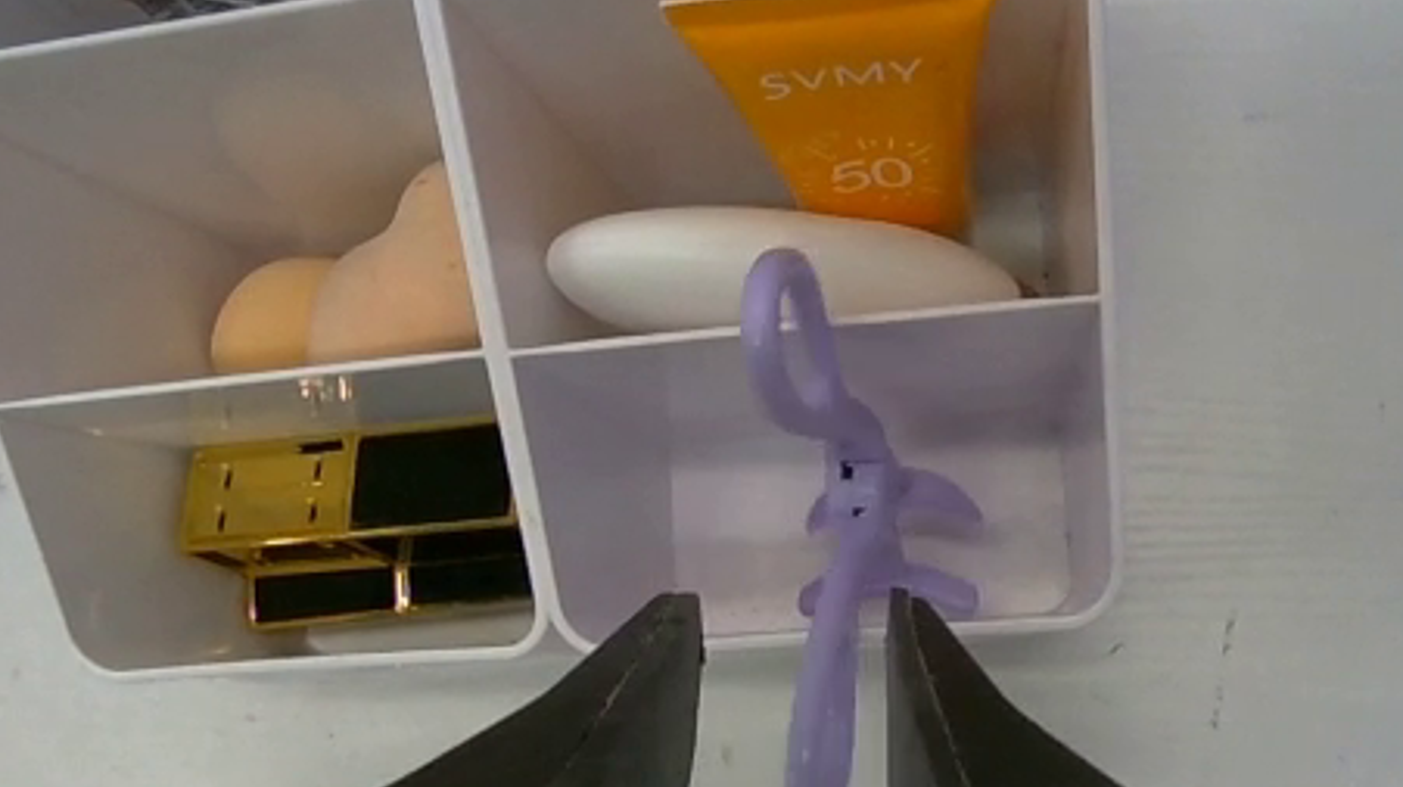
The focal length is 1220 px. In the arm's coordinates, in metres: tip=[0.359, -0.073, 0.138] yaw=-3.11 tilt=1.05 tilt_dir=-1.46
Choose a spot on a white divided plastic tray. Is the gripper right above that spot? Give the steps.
White divided plastic tray: pixel (104, 175)
Where the gripper would land: (849, 640)
Gap right in the image ≈ -0.140 m
Gap up in the image ≈ 0.086 m
Image right, in the arm's axes = (cos(yaw), sin(yaw)) = (cos(-3.11), sin(-3.11)) = (-1.000, -0.032)
Image up, in the arm's axes = (-sin(yaw), cos(yaw)) = (0.032, -1.000)
Move = gap right · image right + gap up · image up = -0.140 · (-1.000, -0.032) + 0.086 · (0.032, -1.000) = (0.143, -0.082) m
New position = tip + move = (0.359, -0.073) + (0.143, -0.082) = (0.502, -0.155) m
Distance to move = √(0.143² + (-0.082)²) = 0.165 m
Lined up (within 0.02 m)? 0.165 ≥ 0.02, so no
